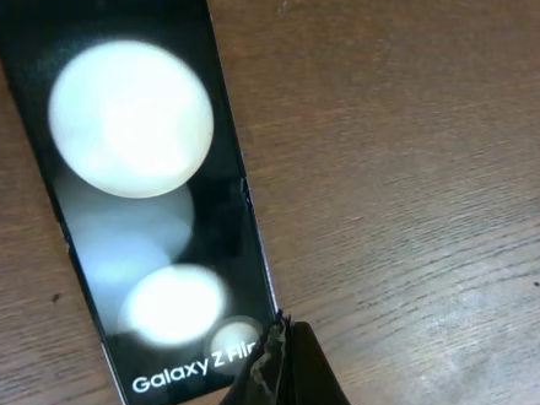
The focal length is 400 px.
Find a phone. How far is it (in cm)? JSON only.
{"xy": [107, 48], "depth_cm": 13.9}
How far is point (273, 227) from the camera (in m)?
0.17
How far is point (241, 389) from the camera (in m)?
0.06
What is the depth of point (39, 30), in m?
0.13
